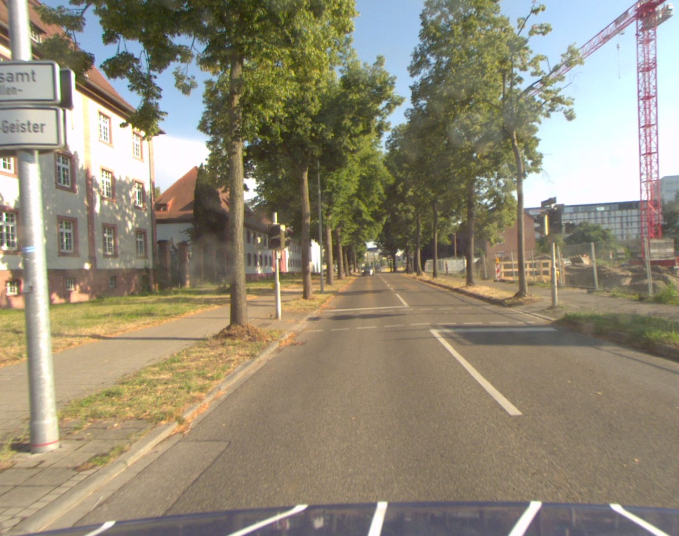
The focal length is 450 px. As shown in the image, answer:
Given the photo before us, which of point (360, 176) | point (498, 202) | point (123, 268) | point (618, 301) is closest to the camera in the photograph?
point (618, 301)

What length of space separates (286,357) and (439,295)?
14465mm

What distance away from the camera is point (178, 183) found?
55.1 metres

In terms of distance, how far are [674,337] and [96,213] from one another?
90.1 feet

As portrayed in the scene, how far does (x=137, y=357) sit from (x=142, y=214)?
2526 cm

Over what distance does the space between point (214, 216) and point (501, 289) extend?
3304 centimetres

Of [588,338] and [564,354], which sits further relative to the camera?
[588,338]

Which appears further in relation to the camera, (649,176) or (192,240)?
(649,176)

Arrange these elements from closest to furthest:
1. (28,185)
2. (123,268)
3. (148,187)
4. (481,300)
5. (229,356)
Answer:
(229,356) < (481,300) < (28,185) < (123,268) < (148,187)

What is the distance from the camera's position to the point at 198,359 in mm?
8573

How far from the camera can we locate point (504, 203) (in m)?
24.3

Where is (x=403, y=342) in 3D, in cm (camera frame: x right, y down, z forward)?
(146, 162, 977)

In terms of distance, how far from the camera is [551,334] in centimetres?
1011

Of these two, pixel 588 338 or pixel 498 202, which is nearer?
pixel 588 338

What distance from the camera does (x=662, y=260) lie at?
68.3 m

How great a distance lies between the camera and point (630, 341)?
8.12 meters

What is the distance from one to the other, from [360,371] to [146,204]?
1143 inches

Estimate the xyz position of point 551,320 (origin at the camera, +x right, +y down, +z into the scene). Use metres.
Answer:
(5.94, 1.46, 12.06)

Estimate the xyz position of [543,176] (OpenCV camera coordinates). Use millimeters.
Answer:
(8112, -3607, 17164)

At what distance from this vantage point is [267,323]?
1395 cm

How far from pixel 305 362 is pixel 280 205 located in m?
23.8

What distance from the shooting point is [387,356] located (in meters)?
8.40

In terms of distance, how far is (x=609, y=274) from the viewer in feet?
129
